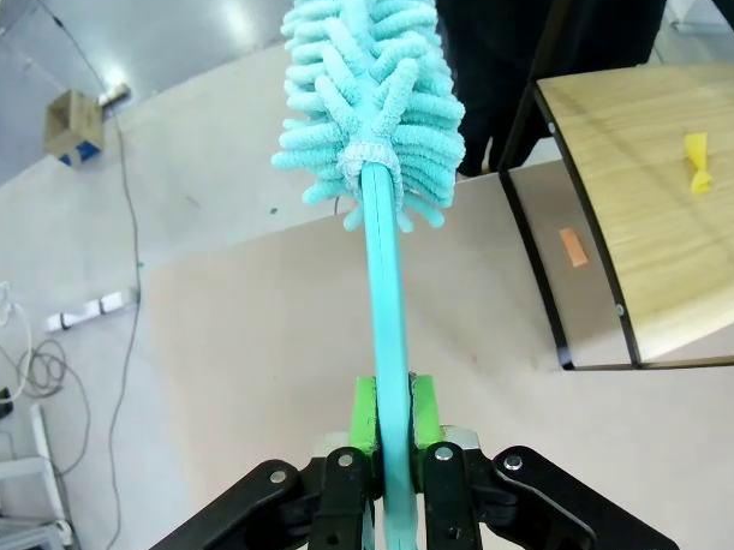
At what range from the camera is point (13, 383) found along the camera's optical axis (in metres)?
1.428

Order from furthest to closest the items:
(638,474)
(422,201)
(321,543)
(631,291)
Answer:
(638,474), (631,291), (422,201), (321,543)

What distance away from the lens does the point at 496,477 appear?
9.3 cm

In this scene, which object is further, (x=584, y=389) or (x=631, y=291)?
(x=584, y=389)

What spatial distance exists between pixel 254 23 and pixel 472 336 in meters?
1.717

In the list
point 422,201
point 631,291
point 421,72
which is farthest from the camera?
point 631,291

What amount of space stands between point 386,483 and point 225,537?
5.2 cm

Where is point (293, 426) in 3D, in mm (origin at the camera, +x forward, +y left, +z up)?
(398, 70, -146)

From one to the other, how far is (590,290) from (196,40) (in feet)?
6.115

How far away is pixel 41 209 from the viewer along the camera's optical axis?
5.213 ft

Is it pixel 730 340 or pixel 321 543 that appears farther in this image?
pixel 730 340

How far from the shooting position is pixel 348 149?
0.434ft

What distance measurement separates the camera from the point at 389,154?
0.424 ft

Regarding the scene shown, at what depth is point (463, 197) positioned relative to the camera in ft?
1.392

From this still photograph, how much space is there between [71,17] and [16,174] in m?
1.009

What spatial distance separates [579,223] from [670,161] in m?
0.163

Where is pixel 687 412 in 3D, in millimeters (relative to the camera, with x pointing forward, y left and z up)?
(349, -333, -142)

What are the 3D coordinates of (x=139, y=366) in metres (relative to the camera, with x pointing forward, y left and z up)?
(1.378, 0.804, -0.325)

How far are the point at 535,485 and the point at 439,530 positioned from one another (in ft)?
0.085

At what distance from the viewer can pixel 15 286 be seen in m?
1.530

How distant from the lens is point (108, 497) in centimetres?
128.2

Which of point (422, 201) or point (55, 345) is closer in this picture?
point (422, 201)

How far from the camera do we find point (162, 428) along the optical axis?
1323 millimetres
